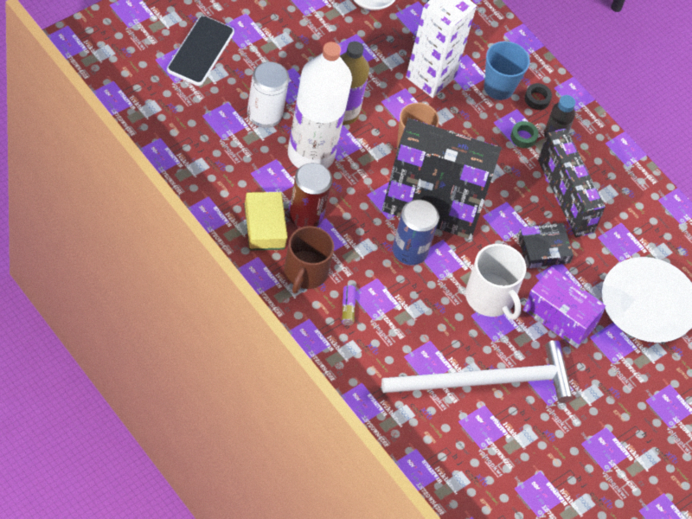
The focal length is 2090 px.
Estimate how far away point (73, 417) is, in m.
4.423
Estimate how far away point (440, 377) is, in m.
3.598
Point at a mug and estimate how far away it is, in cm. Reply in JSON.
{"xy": [308, 258], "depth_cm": 371.8}
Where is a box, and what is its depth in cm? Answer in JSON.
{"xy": [439, 43], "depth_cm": 382.4}
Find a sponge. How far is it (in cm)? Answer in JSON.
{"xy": [265, 221], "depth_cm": 370.5}
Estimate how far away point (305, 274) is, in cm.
364.8
